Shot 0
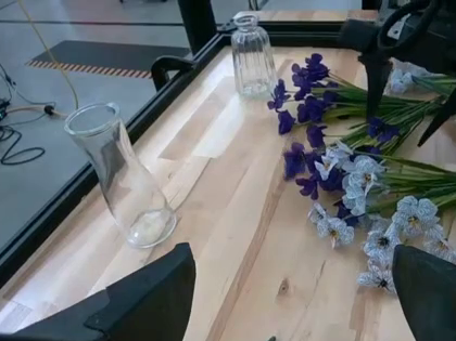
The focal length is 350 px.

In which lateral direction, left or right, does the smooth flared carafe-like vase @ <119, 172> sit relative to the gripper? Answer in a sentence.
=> With the gripper as reference, the smooth flared carafe-like vase @ <119, 172> sits to the left.
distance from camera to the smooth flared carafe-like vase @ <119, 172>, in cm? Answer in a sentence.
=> Looking through the camera, the smooth flared carafe-like vase @ <119, 172> is about 31.2 centimetres away.
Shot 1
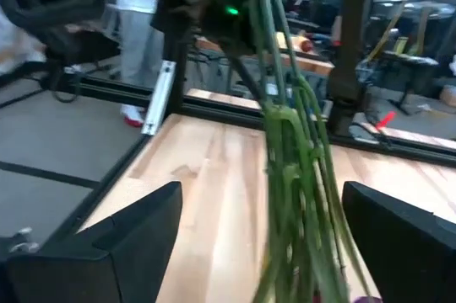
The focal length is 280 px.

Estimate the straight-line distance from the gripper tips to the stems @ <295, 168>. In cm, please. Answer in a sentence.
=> The gap from the gripper tips to the stems @ <295, 168> is around 1.6 centimetres.
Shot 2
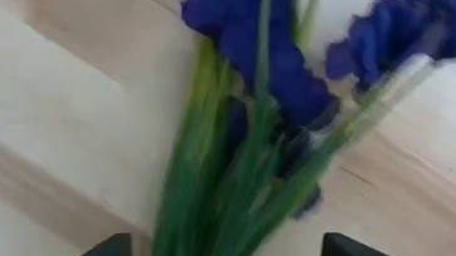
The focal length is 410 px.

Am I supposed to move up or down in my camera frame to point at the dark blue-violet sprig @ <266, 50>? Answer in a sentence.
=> Per the wrist feed, pointing the jaws at the dark blue-violet sprig @ <266, 50> needs a move up.
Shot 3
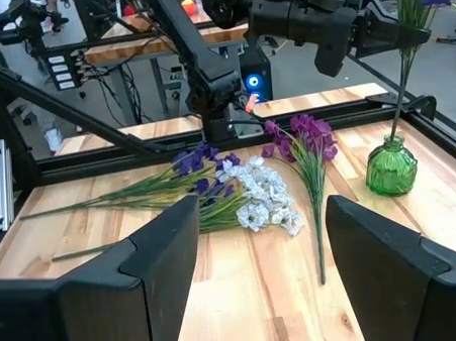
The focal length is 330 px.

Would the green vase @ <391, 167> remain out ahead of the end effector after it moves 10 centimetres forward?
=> yes
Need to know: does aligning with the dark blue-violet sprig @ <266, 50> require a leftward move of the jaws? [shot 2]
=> no
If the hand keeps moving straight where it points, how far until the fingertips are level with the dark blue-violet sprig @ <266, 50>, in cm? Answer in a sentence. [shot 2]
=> Counting only the direction the gripper points, the dark blue-violet sprig @ <266, 50> is ahead of the jaw tips by 4.3 centimetres.
